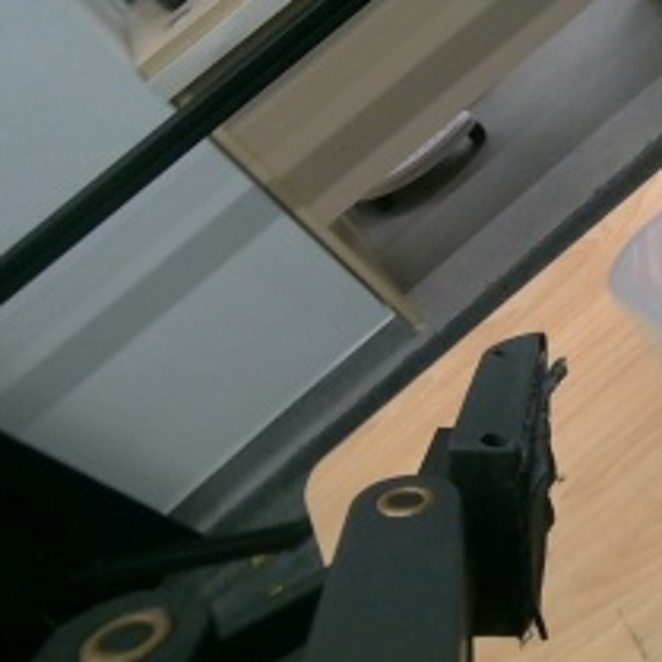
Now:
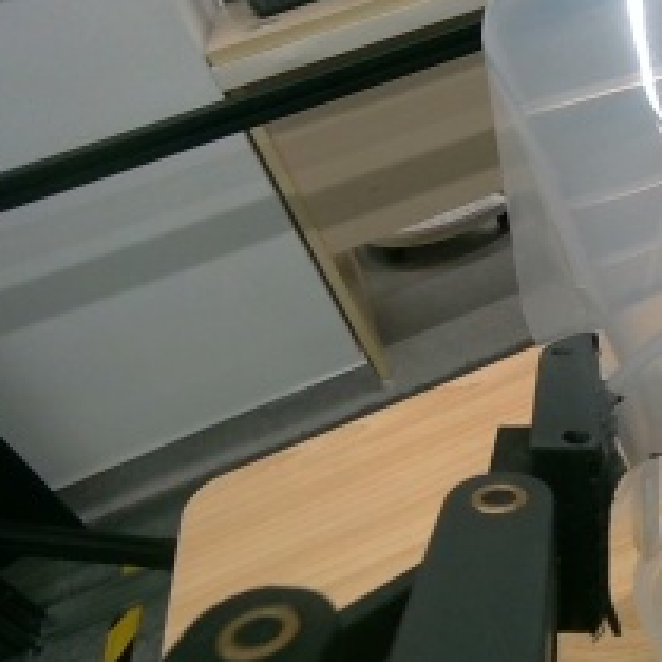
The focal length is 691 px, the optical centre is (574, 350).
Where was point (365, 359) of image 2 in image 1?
[392, 312]
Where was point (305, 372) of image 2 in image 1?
[343, 341]
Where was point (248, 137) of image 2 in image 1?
[210, 140]
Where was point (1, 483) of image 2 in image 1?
[123, 520]
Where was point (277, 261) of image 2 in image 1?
[279, 247]
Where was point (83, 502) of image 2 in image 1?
[195, 515]
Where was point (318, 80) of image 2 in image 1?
[257, 62]
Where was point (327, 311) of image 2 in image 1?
[343, 279]
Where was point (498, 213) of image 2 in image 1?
[468, 130]
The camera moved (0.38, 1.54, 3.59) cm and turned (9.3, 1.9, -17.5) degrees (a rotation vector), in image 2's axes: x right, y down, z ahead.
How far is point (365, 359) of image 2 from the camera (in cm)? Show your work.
Same point in image 1: (392, 312)
Lens distortion: small
Corrected for the turn = (392, 312) rotated by (-9.3, -1.9, 17.5) degrees = (371, 366)
Shift in y = 366 - 359 = 7 px, too small to triangulate
Estimated depth ≈ 149.5 cm
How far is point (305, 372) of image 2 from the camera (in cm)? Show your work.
Same point in image 1: (343, 341)
Lens distortion: small
Corrected for the turn = (343, 341) rotated by (-9.3, -1.9, 17.5) degrees = (313, 379)
Shift in x = 313 - 305 = 8 px, too small to triangulate
Estimated depth ≈ 145.9 cm
